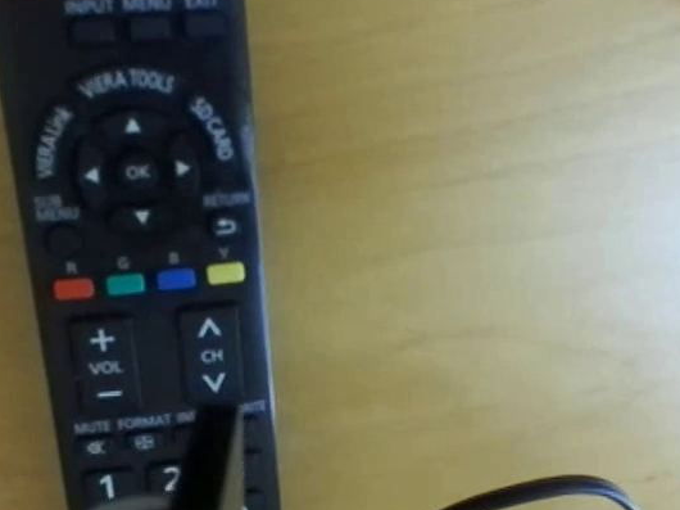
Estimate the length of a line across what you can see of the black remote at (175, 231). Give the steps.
Real size: about 4.8 cm
Opposite edges: (24, 242), (260, 225)
Size in pixels = sqrt((260 - 24)^2 + (242 - 225)^2) = 237 px
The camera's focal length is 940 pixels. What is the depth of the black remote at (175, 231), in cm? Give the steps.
Distance from the camera = focal length * real size / size in pixels = 940 * 4.8 / 237 = 19.0 cm
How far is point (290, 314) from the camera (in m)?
0.235
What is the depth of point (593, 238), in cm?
24.3
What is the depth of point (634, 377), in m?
0.258
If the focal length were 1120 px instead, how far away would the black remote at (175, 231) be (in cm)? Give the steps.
Distance from the camera = focal length * real size / size in pixels = 1120 * 4.8 / 237 = 22.7 cm
